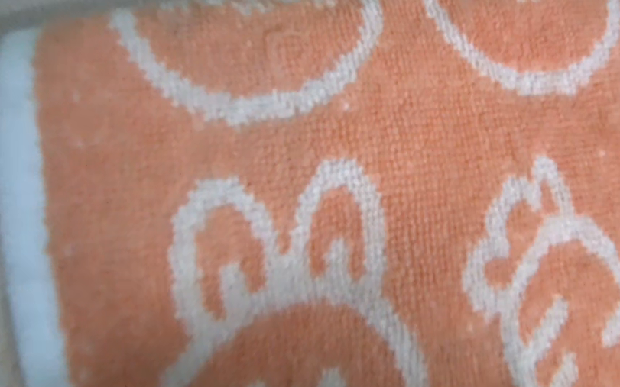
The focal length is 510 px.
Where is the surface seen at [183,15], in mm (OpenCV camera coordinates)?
(-23, -32, 103)

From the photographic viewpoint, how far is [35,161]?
0.318 feet

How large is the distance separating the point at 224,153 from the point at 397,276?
3.9 centimetres

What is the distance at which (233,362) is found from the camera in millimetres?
99

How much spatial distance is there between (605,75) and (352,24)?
61mm

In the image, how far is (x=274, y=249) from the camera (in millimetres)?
99

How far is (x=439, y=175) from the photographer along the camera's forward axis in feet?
0.330

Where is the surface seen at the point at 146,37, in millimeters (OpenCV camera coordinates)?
(-29, -27, 100)

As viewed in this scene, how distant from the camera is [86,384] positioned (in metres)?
0.098

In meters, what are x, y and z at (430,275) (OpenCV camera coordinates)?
(0.024, 0.015, 0.100)

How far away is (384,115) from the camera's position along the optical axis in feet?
0.327

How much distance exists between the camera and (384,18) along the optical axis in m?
0.102

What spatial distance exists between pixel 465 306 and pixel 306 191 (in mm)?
38

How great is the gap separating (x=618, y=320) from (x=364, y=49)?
7.8cm

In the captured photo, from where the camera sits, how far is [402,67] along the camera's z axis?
3.97 inches

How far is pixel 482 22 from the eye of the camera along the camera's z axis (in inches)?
4.08

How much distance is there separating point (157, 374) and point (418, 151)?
5.9 cm

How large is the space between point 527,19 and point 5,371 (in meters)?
0.115
